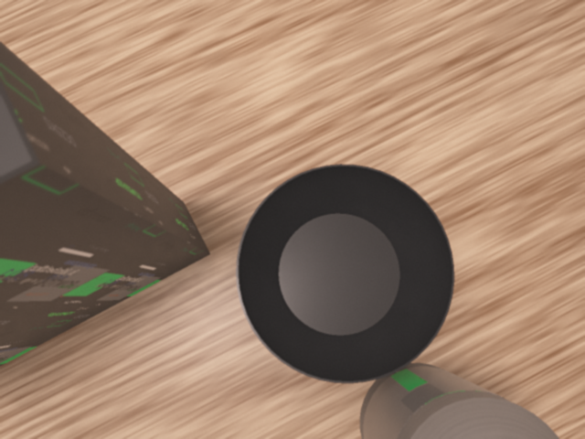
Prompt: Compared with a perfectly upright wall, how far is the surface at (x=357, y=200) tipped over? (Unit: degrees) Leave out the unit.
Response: 40

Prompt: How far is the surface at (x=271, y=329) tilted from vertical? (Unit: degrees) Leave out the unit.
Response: 31

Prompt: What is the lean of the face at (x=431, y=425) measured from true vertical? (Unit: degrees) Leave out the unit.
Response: 34

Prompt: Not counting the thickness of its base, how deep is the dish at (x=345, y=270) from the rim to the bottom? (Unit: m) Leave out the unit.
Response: 0.031

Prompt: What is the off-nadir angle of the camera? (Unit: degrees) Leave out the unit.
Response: 9

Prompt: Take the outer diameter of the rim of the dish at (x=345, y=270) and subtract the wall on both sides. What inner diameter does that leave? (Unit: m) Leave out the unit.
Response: 0.104

